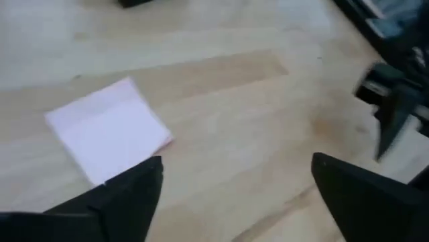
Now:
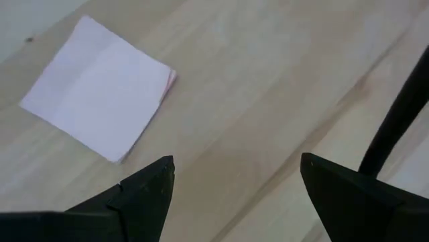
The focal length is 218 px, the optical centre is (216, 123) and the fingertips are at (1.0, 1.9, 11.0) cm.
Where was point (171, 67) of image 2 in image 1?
[171, 132]
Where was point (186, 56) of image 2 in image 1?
[185, 128]
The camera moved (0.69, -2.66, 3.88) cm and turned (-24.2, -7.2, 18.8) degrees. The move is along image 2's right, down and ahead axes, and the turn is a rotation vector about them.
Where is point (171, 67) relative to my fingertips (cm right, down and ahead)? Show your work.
In image 1: (171, 132)
Lens distortion: small
Corrected for the turn = (171, 132) rotated by (24.2, 7.2, -18.8) degrees = (187, 49)
Shift in y = 49 - 67 = -18 px
Pixels from centre = 49 - 123 = -74 px
Depth = (focal length * move down - pixels from centre * move ahead) / shift = (218 * (-2.66) - (-74) * 3.88) / (-18) = (-579.88 - (-287.12)) / (-18) = -292.76 / (-18) = 16.3 cm
Right of the camera = (x - centre x) * depth / focal length = (171 - 216) * 16.3 / 218 = -3.4 cm
Down from the camera = (y - centre y) * depth / focal length = (67 - 123) * 16.3 / 218 = -4.2 cm
Offset = (right, down, depth) - fingertips = (-3.4, -4.2, 16.3) - (1.0, 1.9, 11.0) = (-4.4, -6.1, 5.3) cm
Between the fingers? no
